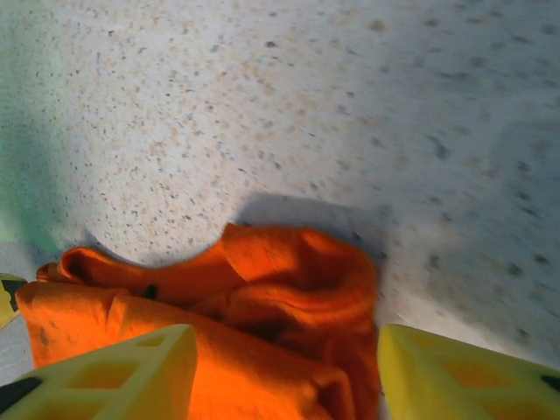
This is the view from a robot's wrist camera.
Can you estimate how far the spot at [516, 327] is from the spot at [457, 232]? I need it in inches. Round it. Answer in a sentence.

The vector from the spot at [457, 232] to the spot at [516, 327] has a length of 1 in.

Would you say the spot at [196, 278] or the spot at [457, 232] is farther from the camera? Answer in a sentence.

Of the spot at [196, 278] and the spot at [457, 232], the more distant from the viewpoint is the spot at [196, 278].

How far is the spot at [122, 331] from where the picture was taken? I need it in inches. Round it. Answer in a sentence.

In camera coordinates, the spot at [122, 331] has a depth of 6 in.

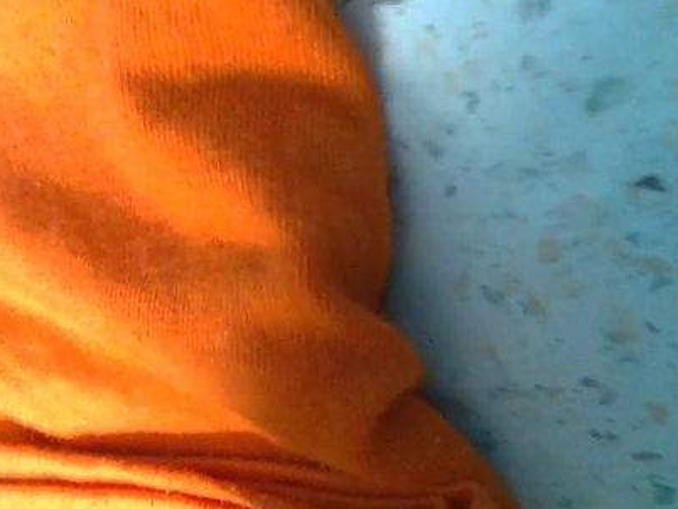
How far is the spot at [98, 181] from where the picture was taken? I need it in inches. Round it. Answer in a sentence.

In camera coordinates, the spot at [98, 181] has a depth of 4 in.

